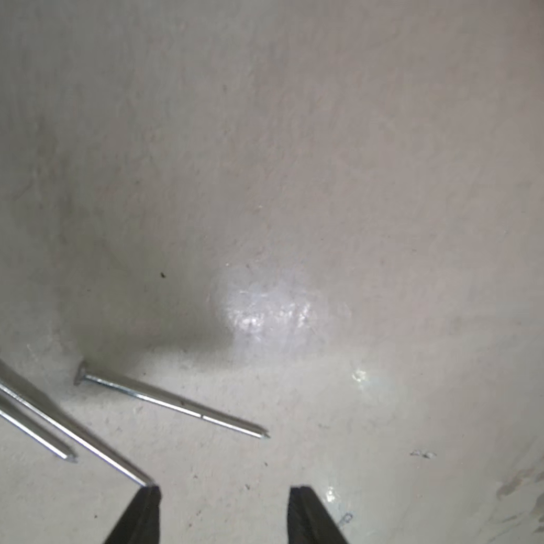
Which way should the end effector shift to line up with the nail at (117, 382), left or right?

The nail at (117, 382)? left.

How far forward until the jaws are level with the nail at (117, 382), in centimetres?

Something like 2.8 centimetres.

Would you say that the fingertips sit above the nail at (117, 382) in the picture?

No.

